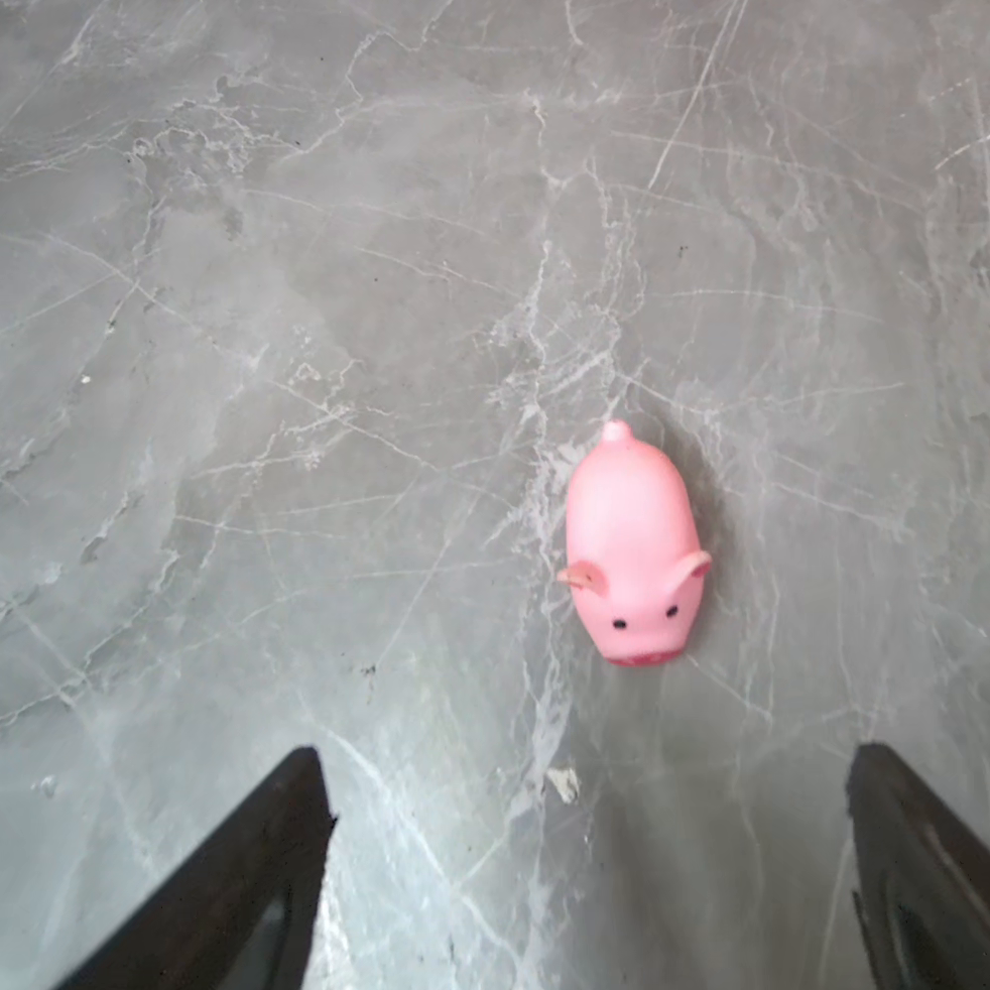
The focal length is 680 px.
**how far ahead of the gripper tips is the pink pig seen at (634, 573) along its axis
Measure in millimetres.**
About 51 mm, forward only.

